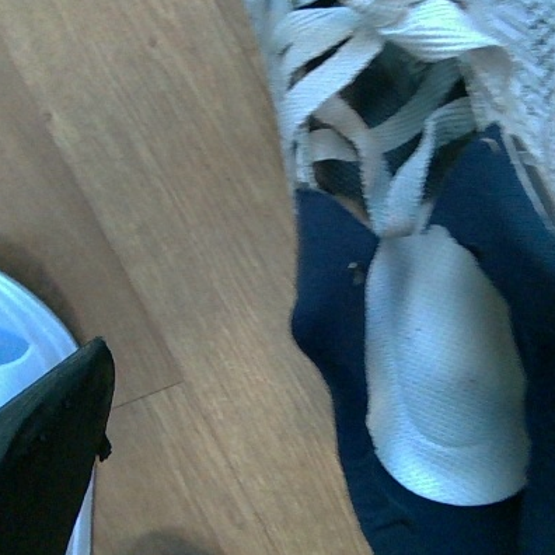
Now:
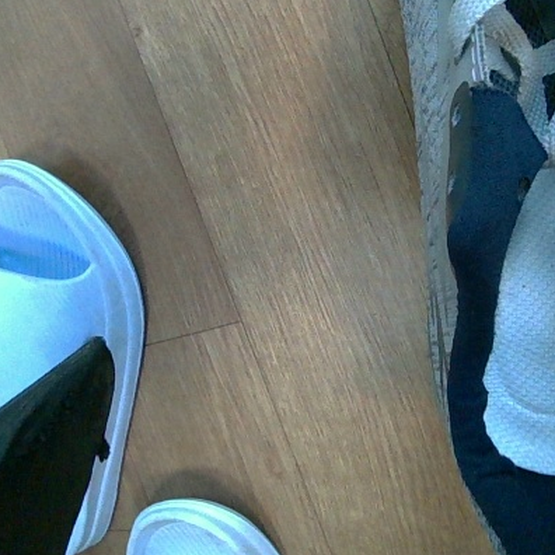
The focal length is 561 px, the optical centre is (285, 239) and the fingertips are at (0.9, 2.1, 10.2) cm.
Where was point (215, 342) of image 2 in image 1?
[162, 404]
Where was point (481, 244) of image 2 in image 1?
[320, 337]
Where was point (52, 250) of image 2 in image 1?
out of view
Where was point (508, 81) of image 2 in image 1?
[349, 163]
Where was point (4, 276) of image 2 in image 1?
out of view
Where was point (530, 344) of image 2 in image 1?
[432, 383]
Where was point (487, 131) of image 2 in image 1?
[311, 230]
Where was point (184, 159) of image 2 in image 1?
[107, 232]
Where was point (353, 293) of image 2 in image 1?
[283, 343]
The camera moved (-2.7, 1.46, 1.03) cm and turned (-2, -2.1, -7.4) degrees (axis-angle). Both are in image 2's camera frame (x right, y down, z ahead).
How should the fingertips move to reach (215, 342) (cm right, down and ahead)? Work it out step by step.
Same point in image 1: (162, 404)
Lens distortion: small
With the camera's turn undone = (162, 404) rotated by (2, 2.1, 7.4) degrees = (166, 366)
Parallax in x = 166 - 215 = -49 px
Pixels from centre = 166 - 285 = -119 px
Depth = (focal length * move right - pixels from centre * move ahead) / parallax = (561 * (-2.7) - (-119) * 1.03) / (-49) = (-1514.7 - (-122.57)) / (-49) = -1392.13 / (-49) = 28.4 cm
Right of the camera = (x - centre x) * depth / focal length = (215 - 285) * 28.4 / 561 = -3.5 cm
Down from the camera = (y - centre y) * depth / focal length = (342 - 239) * 28.4 / 561 = 5.2 cm
Offset = (right, down, depth) - fingertips = (-3.5, 5.2, 28.4) - (0.9, 2.1, 10.2) = (-4.4, 3.1, 18.2) cm
If I closed now, would that point be between the fingertips? no
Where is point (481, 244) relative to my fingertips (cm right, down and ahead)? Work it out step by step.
Same point in image 1: (320, 337)
Lens distortion: small
With the camera's turn undone = (320, 337) rotated by (2, 2.1, 7.4) degrees = (329, 322)
Parallax in x = 329 - 481 = -152 px
Pixels from centre = 329 - 285 = 44 px
Depth = (focal length * move right - pixels from centre * move ahead) / parallax = (561 * (-2.7) - 44 * 1.03) / (-152) = (-1514.7 - 45.32) / (-152) = -1560.02 / (-152) = 10.3 cm
Right of the camera = (x - centre x) * depth / focal length = (481 - 285) * 10.3 / 561 = 3.6 cm
Down from the camera = (y - centre y) * depth / focal length = (244 - 239) * 10.3 / 561 = 0.1 cm
Offset = (right, down, depth) - fingertips = (3.6, 0.1, 10.3) - (0.9, 2.1, 10.2) = (2.7, -2.0, 0.1) cm
If I closed now, would that point be between the fingertips? maybe
